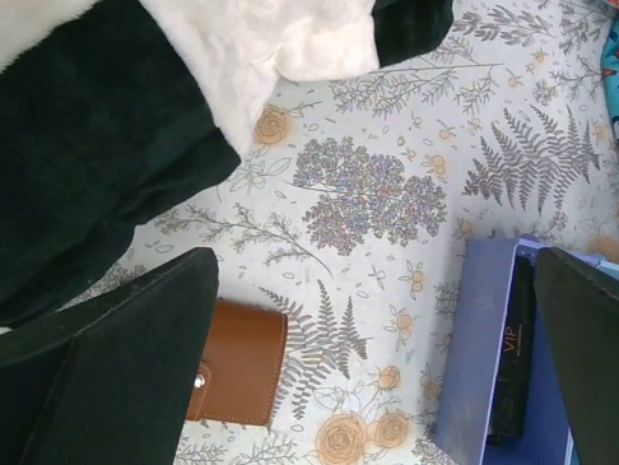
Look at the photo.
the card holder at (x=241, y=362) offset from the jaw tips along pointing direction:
5.6 centimetres
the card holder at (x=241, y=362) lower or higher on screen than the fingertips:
lower
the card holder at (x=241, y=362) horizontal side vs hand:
left
